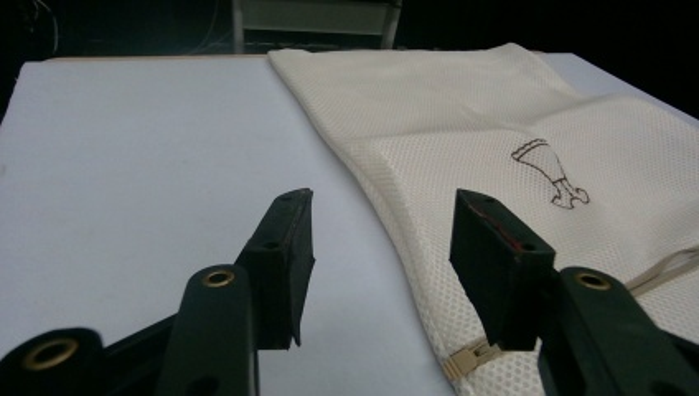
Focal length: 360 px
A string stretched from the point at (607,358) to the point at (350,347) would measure 0.155 meters.
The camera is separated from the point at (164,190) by 0.246 meters.
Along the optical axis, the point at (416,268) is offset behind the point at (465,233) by 0.138 meters.
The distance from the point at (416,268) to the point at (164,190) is 0.179 meters.
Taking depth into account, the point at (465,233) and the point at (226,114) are 0.284 meters apart.
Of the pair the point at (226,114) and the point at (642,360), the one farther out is the point at (226,114).
